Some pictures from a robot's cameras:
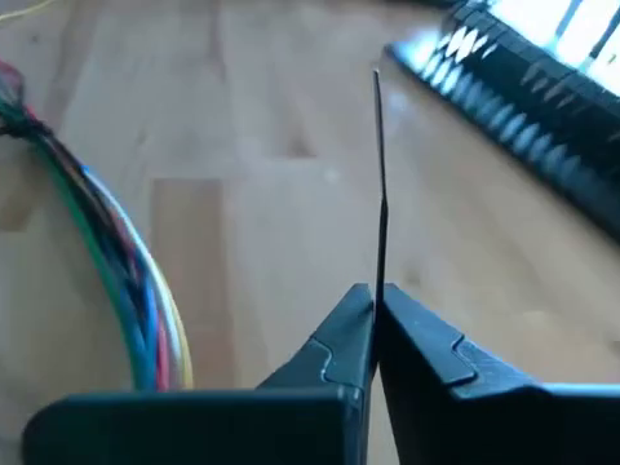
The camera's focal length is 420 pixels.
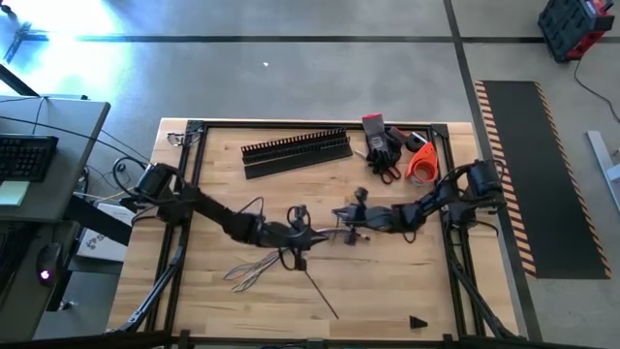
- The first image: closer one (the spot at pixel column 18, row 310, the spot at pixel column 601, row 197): The spot at pixel column 18, row 310.
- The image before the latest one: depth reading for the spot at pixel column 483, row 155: 281 millimeters.
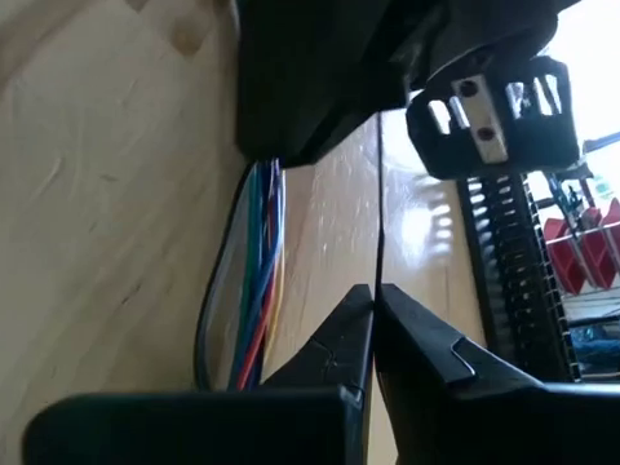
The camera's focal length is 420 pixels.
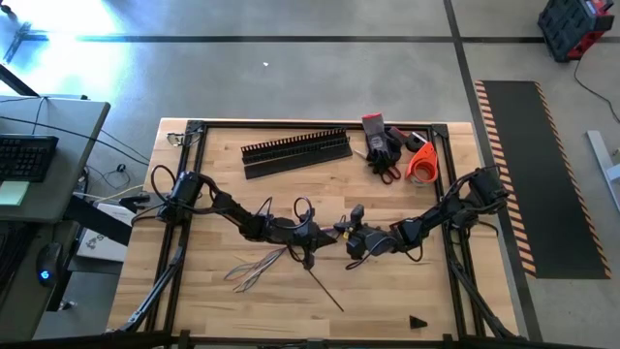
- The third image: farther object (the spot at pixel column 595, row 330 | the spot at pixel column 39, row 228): The spot at pixel column 595, row 330.
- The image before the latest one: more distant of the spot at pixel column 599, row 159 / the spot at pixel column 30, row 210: The spot at pixel column 599, row 159.
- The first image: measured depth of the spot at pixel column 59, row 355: 136 millimeters.
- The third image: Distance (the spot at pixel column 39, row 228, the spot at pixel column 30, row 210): 5 millimeters.
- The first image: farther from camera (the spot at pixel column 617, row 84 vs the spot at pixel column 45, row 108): The spot at pixel column 617, row 84.
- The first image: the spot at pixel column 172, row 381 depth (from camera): 133 millimeters.
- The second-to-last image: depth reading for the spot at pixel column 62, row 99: 117 millimeters.
